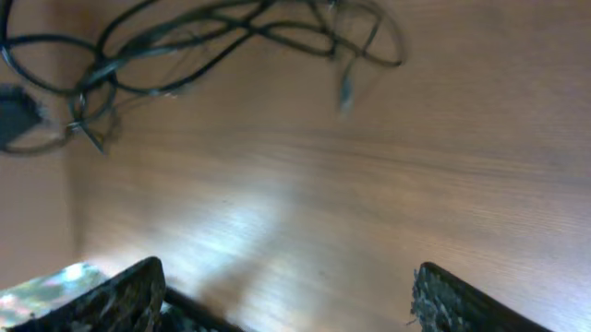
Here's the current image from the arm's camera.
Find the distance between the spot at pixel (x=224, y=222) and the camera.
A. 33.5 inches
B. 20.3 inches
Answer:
B
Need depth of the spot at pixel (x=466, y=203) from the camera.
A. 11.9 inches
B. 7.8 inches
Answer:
A
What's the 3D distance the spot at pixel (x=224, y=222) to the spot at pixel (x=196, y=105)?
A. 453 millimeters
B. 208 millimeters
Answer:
B
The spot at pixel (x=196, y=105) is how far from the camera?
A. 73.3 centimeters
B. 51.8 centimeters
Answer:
B
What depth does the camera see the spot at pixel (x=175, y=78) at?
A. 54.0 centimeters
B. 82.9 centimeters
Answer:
A
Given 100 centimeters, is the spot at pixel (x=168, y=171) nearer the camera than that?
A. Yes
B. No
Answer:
A
